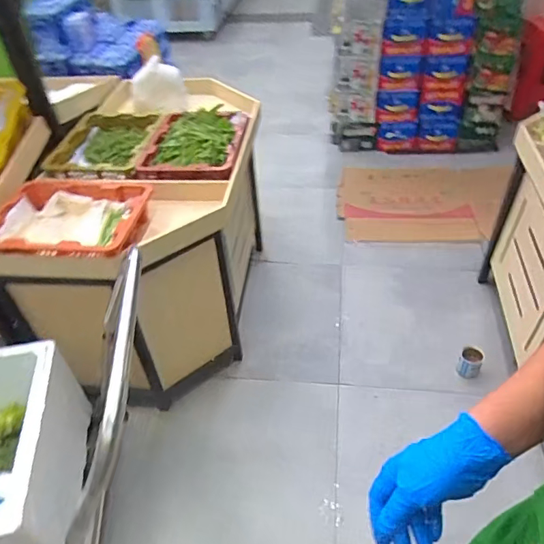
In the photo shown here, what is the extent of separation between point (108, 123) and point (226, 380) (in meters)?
0.978

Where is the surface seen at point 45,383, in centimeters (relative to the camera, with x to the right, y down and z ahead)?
(-52.8, 26.0, 110.5)

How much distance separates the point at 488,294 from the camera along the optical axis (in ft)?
5.984

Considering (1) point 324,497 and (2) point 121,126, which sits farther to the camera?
(2) point 121,126

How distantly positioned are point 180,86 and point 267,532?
1.504 meters

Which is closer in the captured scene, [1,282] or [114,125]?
[1,282]

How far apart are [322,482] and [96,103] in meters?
1.444

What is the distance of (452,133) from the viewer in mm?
2485

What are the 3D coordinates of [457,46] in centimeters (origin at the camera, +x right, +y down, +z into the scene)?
(89.6, -109.4, 229.7)

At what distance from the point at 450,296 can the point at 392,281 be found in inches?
9.11

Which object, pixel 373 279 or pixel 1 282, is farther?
pixel 373 279

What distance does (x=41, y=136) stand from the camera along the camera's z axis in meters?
1.553

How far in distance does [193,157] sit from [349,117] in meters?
1.352

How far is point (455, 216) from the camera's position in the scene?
2.222m

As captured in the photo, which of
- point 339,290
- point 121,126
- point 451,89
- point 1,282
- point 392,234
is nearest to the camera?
point 1,282

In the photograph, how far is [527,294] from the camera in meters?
1.444

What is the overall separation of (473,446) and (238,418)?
3.863 ft

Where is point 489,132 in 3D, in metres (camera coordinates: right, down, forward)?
(1.151, -0.736, 2.507)

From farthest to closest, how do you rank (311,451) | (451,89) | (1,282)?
(451,89) → (311,451) → (1,282)

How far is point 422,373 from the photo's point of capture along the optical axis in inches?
63.32

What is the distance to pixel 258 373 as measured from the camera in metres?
1.617

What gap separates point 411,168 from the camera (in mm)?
2446

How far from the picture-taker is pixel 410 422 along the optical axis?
1469mm
